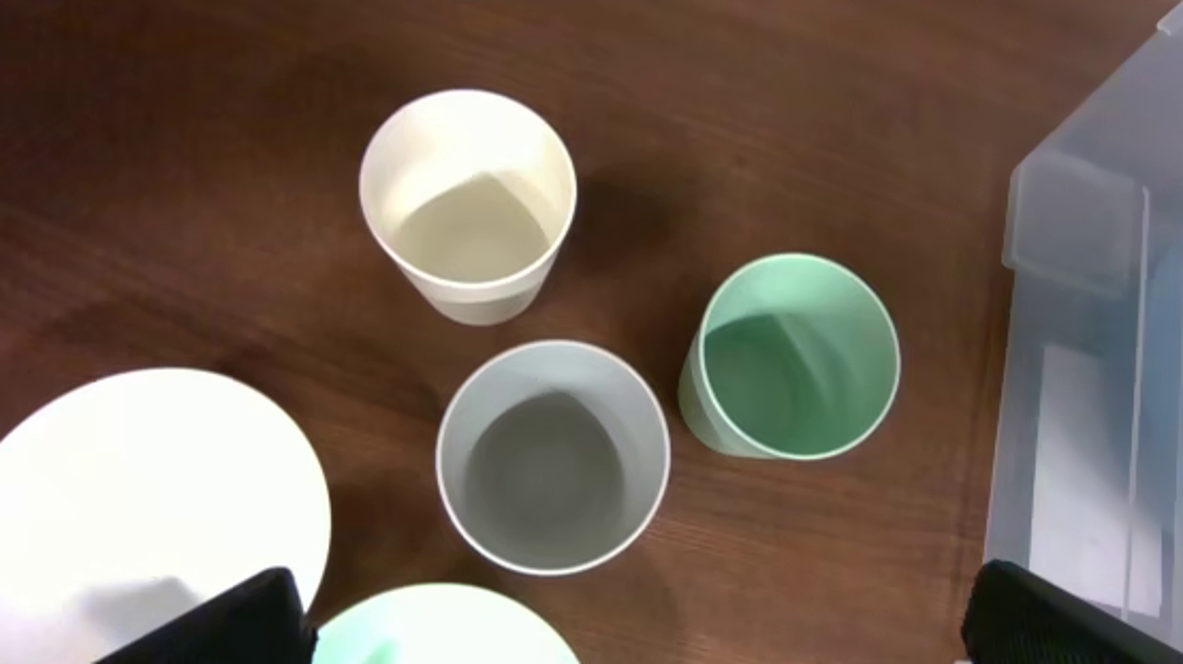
[request] Relative to the white bowl located at (x=131, y=536), is the camera's pointing error a leftward one?
A: no B: yes
[reply] A
[request] Tap the grey cup located at (x=554, y=455) on its right side, camera view. Does the grey cup located at (x=554, y=455) end up closer or farther, relative to the green cup located at (x=793, y=359)?
A: farther B: closer
[reply] A
[request] If the green cup located at (x=793, y=359) were nudged away from the picture's centre line, which way would it travel, left or right?
A: left B: right
[reply] B
[request] Which side of the image centre is crowded by the white bowl located at (x=131, y=536), right or left?
A: left B: right
[reply] A
